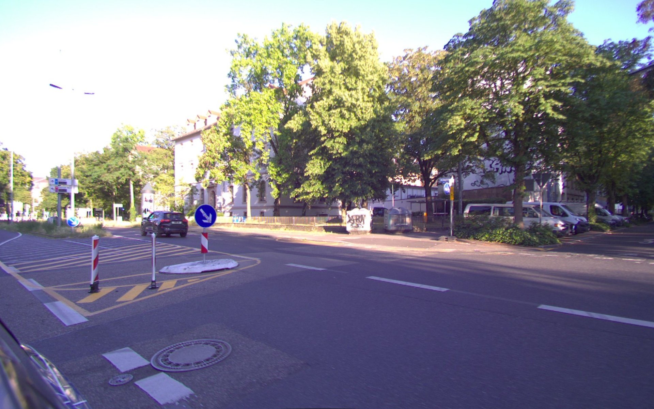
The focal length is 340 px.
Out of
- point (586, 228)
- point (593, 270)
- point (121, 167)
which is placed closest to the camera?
point (593, 270)

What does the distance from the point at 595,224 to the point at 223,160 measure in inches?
1356

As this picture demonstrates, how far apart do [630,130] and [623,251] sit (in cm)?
1783

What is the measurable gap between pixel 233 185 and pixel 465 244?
27.9m

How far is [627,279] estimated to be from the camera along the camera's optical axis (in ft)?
25.3

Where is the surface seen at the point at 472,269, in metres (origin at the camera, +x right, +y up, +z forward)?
(4.15, -1.77, 9.39)

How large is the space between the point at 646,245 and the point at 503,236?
706cm

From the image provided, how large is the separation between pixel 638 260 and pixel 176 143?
58967 millimetres

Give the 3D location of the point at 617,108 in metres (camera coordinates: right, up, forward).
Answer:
(11.29, 3.50, 12.99)

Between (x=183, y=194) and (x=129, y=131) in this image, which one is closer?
(x=183, y=194)

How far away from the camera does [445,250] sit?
49.5 ft

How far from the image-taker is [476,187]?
134ft

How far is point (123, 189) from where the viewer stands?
170 ft

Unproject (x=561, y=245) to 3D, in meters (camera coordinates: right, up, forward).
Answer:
(11.03, -1.90, 15.63)

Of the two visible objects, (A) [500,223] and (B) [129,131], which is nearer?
(A) [500,223]

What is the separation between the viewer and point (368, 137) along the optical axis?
2314cm

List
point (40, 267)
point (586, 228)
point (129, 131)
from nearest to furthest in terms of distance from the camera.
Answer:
point (40, 267) → point (586, 228) → point (129, 131)

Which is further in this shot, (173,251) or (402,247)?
(402,247)

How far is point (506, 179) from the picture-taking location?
38497 mm

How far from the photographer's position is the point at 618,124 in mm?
14031

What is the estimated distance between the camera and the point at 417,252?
49.3 feet

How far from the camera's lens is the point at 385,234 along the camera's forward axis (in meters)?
22.6

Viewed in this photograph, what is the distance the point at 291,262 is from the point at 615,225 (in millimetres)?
33471
